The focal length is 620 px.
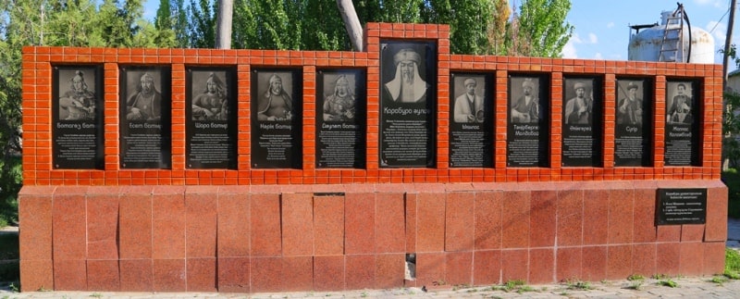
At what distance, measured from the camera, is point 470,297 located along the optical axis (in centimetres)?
640

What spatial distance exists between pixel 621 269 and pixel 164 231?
5.14 m

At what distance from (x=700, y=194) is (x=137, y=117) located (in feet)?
21.4

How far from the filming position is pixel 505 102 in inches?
273

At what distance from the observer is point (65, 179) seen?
20.8ft

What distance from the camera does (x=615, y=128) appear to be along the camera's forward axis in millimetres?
7285

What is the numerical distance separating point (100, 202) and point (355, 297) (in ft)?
9.08

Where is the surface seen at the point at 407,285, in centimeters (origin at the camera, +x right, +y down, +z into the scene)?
(41, 147, 669)

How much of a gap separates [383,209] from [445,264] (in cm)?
93

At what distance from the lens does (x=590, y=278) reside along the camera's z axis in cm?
712

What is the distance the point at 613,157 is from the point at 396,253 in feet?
9.32

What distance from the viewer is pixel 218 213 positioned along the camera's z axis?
6383 millimetres

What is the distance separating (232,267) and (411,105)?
2570mm

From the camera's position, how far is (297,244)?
6.50 m

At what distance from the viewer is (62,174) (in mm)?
6316

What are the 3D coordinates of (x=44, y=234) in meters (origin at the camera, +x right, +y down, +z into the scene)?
(-3.26, 0.85, 6.21)

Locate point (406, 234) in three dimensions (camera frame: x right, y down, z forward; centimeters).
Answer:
(39, 92, 668)

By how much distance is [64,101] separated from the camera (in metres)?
6.34
